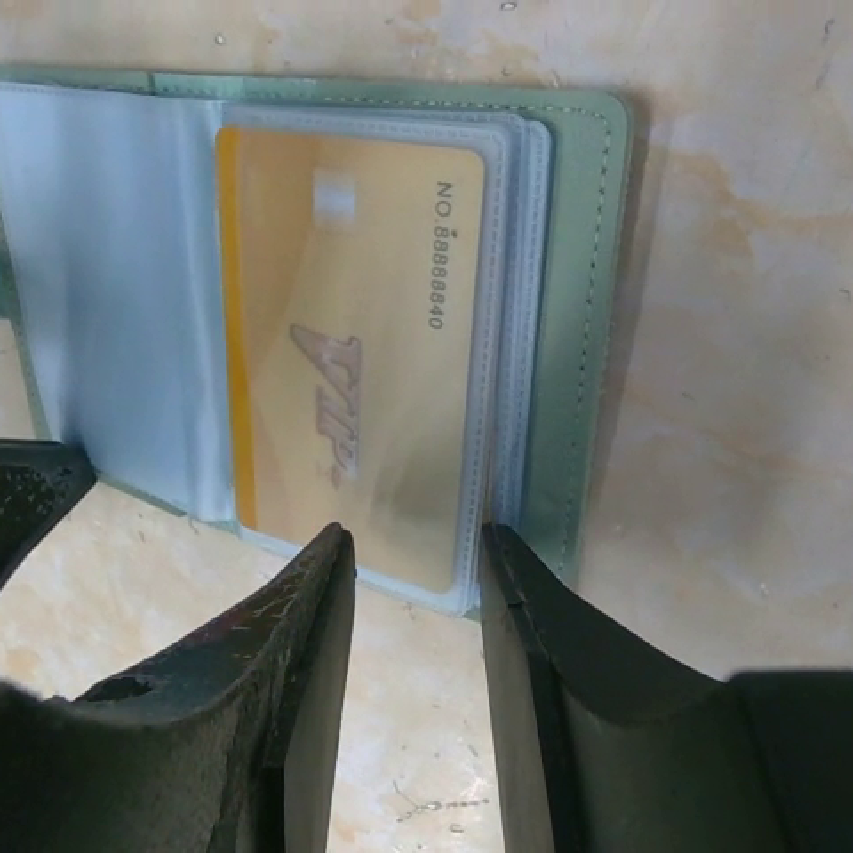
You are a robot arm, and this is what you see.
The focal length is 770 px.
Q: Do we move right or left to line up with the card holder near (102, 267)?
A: Left.
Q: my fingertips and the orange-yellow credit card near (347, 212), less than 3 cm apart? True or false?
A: False.
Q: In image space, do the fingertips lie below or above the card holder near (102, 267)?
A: Below.
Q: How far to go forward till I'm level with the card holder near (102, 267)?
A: 6.5 cm.
